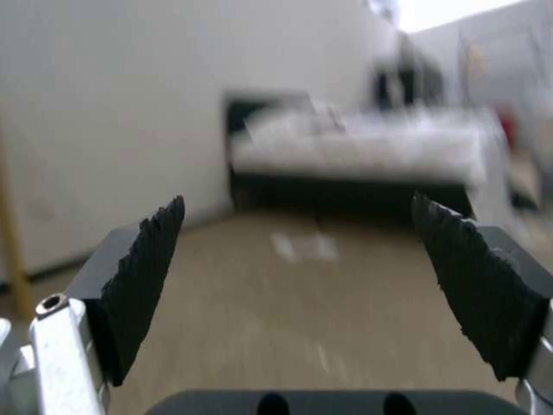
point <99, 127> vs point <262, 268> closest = point <262, 268>
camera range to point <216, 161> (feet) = 8.1
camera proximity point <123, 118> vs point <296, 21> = point <123, 118>
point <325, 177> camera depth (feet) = 6.4
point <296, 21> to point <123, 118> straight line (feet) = 7.1
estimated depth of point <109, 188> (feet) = 6.0
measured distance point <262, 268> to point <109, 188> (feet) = 3.7
